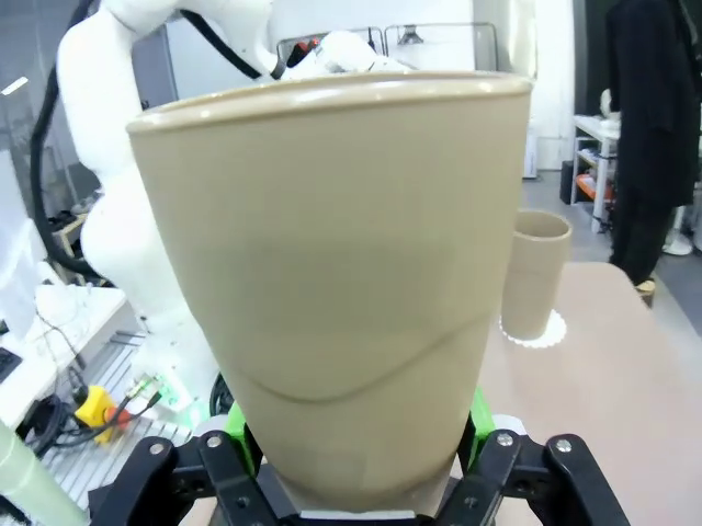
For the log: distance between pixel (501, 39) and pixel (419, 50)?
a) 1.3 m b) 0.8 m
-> b
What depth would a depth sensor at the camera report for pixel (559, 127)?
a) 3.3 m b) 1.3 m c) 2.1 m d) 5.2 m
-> a
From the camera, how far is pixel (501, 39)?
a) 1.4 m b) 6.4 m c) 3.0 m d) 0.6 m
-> c
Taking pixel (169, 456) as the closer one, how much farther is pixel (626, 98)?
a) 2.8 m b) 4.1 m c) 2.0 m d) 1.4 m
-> d
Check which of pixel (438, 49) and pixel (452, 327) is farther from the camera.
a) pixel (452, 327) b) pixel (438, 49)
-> b
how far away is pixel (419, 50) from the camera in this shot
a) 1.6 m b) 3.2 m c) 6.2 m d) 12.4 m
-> b
